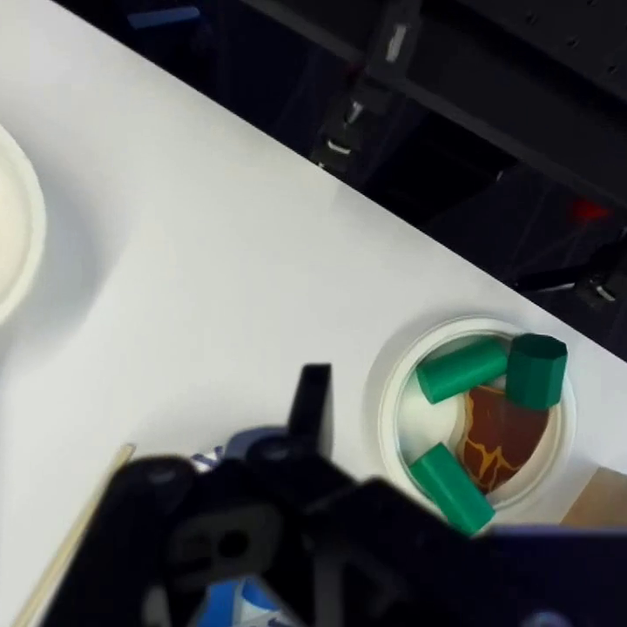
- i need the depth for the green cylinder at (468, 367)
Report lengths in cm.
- Roughly 44.5 cm.
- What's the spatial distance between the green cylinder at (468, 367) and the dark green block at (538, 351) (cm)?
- I'd say 4.9 cm.
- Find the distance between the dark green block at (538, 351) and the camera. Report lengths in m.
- The dark green block at (538, 351) sits about 0.443 m away.
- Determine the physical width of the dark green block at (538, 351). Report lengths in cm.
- 3.8 cm wide.
